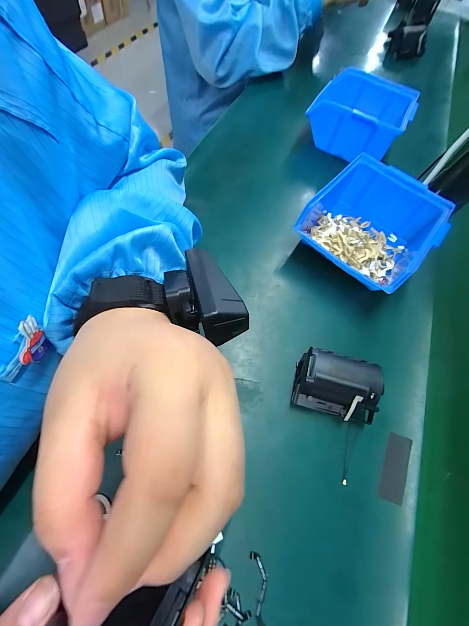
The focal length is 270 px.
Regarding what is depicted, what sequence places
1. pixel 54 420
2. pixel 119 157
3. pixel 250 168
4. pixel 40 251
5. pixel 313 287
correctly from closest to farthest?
pixel 54 420 < pixel 40 251 < pixel 119 157 < pixel 313 287 < pixel 250 168

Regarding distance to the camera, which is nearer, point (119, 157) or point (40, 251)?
point (40, 251)

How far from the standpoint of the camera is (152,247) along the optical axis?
182 millimetres

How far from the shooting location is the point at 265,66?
43.1cm

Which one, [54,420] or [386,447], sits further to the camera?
[386,447]

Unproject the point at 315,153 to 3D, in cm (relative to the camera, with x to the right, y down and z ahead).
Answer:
(12.4, -24.5, 41.3)

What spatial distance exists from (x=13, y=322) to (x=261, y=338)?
0.197 metres

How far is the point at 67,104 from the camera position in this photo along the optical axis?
168 mm

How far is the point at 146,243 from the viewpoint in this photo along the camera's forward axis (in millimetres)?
177

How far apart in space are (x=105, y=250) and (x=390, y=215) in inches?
12.76

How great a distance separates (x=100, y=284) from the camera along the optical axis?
0.531 feet

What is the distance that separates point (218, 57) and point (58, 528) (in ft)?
1.929

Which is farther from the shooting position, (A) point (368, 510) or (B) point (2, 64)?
(A) point (368, 510)

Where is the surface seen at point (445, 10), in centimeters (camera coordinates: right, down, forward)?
(45.8, -65.5, 58.4)

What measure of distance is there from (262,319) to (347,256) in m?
0.123

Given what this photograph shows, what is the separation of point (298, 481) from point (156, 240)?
0.726ft

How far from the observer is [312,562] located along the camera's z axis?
0.201 metres

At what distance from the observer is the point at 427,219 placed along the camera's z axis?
0.303 meters

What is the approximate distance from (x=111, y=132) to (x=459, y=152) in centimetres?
34.8

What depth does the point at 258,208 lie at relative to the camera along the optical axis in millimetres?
365

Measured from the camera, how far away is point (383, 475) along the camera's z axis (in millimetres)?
229

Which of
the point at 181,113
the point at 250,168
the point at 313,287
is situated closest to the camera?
the point at 313,287

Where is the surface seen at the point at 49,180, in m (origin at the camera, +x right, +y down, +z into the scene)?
(-0.105, -0.075, 0.152)
